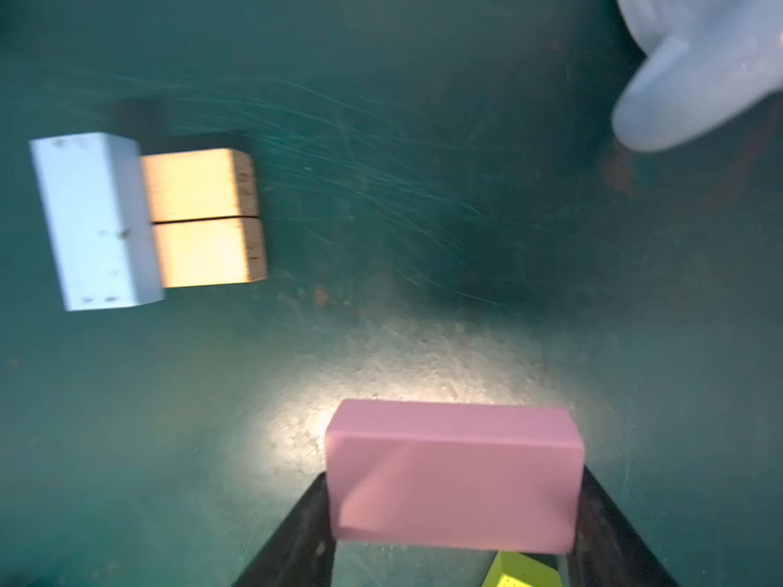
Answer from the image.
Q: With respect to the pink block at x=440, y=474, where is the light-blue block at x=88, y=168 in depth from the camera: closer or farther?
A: farther
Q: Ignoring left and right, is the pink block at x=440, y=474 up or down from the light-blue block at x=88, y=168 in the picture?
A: down
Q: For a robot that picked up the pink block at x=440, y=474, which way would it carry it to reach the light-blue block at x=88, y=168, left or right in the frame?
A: left
